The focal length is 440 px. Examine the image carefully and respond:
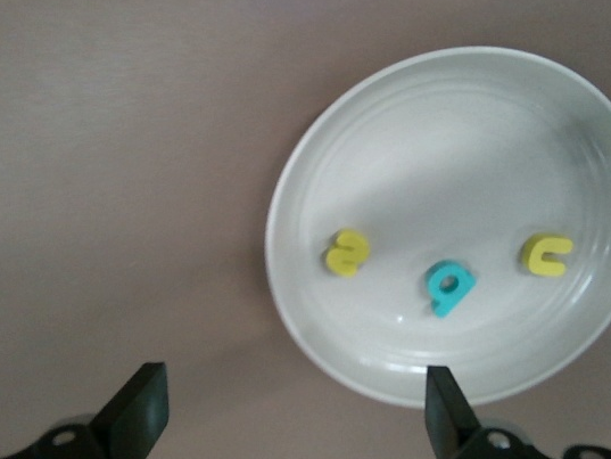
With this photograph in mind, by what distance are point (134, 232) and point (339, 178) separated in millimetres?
117

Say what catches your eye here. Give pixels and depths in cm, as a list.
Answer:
- beige plate (463, 89): 20.8 cm

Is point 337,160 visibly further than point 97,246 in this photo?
No

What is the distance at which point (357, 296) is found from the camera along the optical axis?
25.4 cm

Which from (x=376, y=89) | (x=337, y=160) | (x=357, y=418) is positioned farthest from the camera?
(x=357, y=418)

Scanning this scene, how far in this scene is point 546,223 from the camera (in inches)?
9.30

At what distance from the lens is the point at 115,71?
0.22 meters

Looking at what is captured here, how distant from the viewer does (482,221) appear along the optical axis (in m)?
0.24

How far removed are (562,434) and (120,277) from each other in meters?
0.30

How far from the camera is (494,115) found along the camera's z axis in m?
0.21

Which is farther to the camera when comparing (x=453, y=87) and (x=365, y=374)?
(x=365, y=374)

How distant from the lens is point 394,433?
296 millimetres

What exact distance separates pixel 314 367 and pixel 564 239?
6.49 inches

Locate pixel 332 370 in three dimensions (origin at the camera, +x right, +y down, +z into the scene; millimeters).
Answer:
(15, 78, 245)

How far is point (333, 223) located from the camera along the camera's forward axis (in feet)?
0.78

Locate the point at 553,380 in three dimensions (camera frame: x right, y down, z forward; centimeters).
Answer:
(16.1, 9.8, 27.9)

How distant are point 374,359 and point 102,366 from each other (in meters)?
0.17

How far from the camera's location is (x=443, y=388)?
0.421ft
